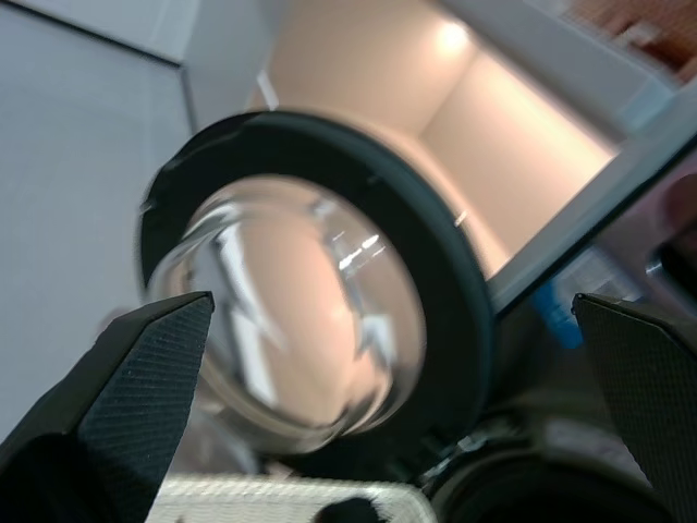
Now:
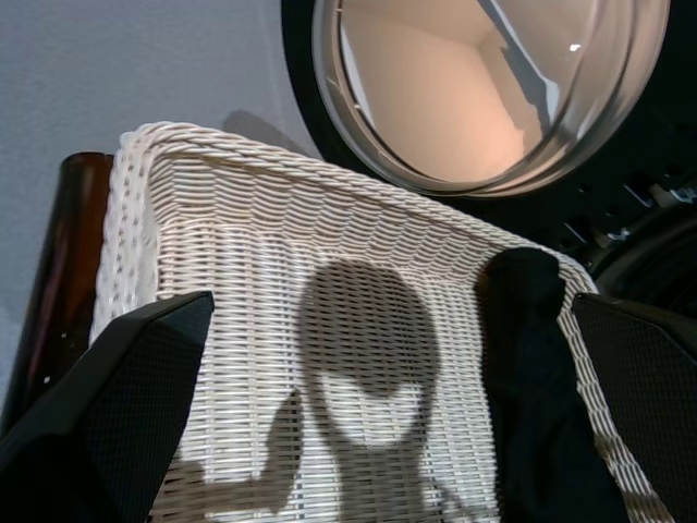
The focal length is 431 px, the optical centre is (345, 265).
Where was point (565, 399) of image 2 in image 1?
out of view
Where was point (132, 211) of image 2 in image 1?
out of view
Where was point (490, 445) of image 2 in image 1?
out of view
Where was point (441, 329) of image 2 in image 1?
out of view
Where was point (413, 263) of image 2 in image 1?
out of view
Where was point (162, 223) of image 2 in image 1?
out of view
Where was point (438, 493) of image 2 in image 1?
out of view
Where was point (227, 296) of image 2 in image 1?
out of view
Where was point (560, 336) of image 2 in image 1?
out of view
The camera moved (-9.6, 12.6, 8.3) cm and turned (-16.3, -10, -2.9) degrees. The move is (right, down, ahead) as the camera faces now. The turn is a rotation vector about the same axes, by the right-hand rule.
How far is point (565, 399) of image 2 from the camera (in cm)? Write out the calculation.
Same point in image 1: out of view, so can't triangulate
Depth ~ 33.7 cm
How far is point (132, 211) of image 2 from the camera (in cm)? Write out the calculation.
Same point in image 1: out of view, so can't triangulate
Depth ~ 18.9 cm
